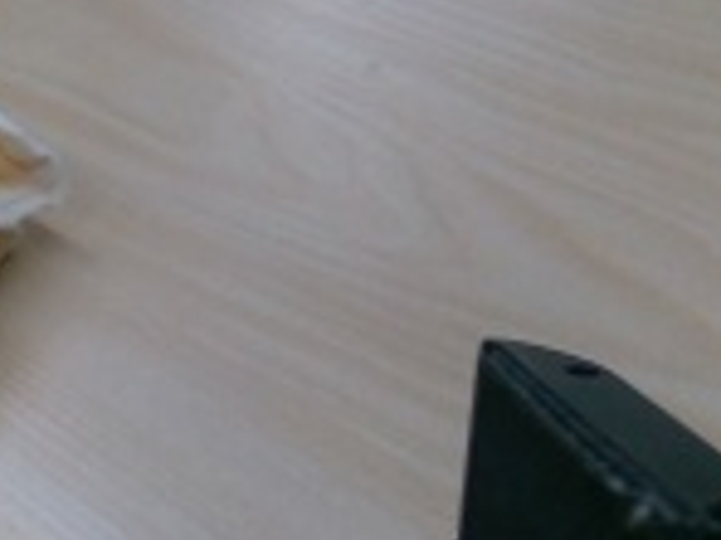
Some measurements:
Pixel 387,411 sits 20 cm from the camera.
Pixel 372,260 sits 22 cm from the camera.
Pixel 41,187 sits 21 cm from the camera.
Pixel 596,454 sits 8 cm from the camera.
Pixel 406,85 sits 26 cm from the camera.
